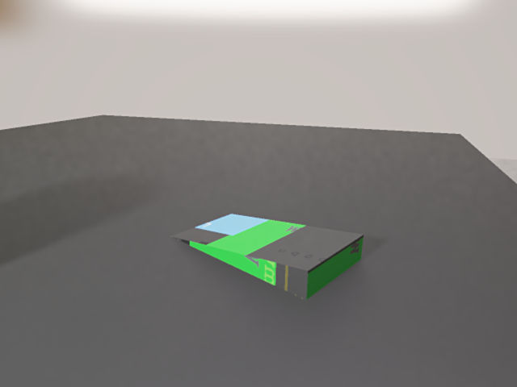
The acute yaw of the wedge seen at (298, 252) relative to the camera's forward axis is 49°.
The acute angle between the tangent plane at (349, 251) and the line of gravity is 0°.
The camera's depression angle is 18°.
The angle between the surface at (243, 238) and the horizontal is 8°.
